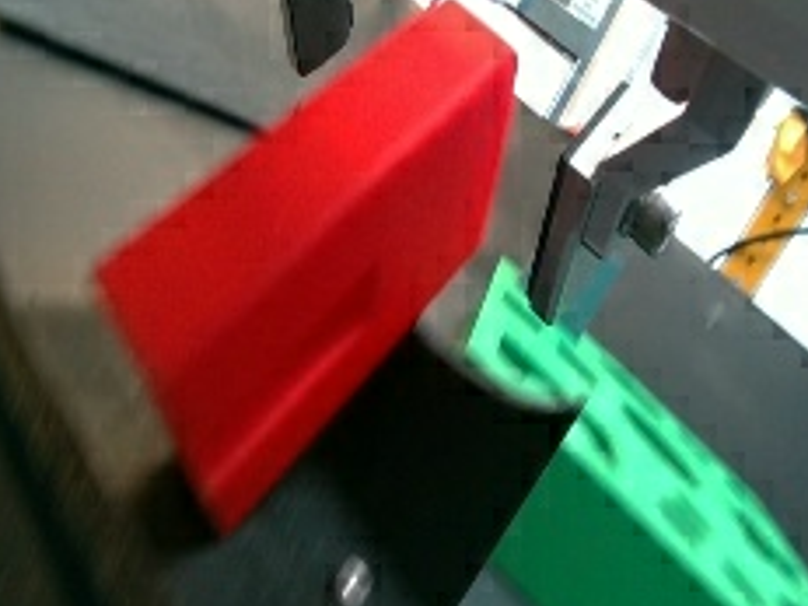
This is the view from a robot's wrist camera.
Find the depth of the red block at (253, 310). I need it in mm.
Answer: That's 98 millimeters.
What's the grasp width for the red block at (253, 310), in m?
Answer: 0.095 meters, roughly.
